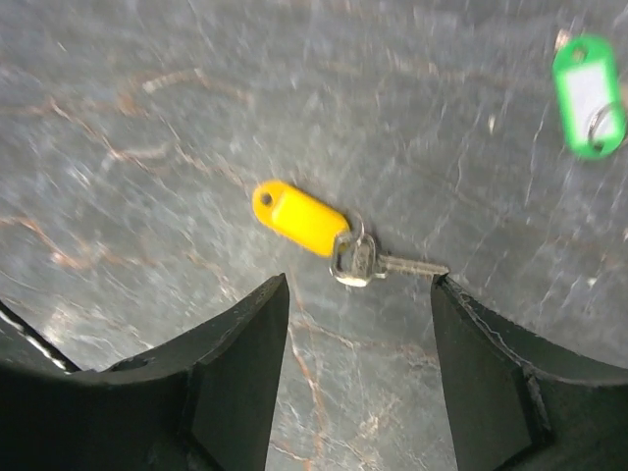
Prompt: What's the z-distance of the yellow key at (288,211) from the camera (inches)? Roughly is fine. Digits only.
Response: 8

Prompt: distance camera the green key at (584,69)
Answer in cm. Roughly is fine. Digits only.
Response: 17

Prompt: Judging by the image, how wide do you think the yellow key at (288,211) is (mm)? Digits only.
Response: 21

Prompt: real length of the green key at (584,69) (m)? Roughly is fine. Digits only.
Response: 0.05

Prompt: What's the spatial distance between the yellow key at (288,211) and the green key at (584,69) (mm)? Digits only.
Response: 138

